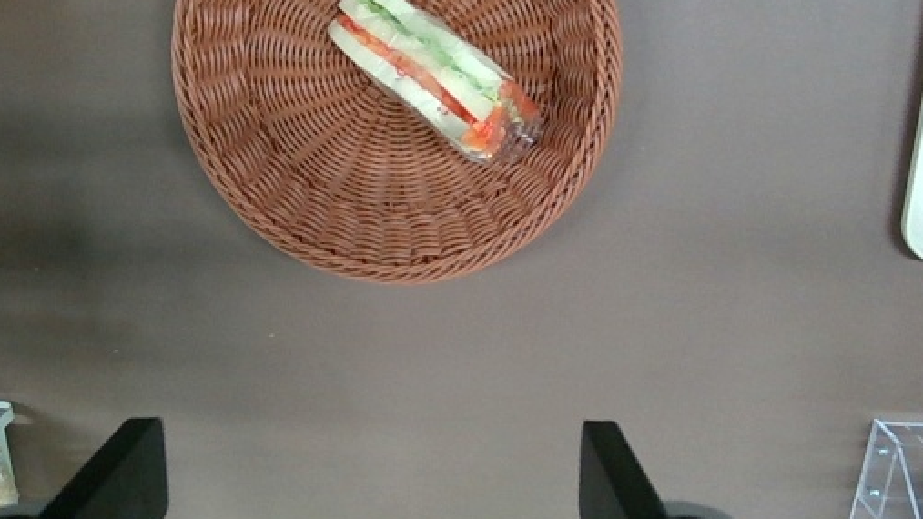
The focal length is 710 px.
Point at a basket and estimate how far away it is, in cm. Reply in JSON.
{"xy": [326, 166], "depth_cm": 52.1}
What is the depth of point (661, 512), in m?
0.116
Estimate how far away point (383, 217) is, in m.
0.528
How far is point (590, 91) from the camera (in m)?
0.461
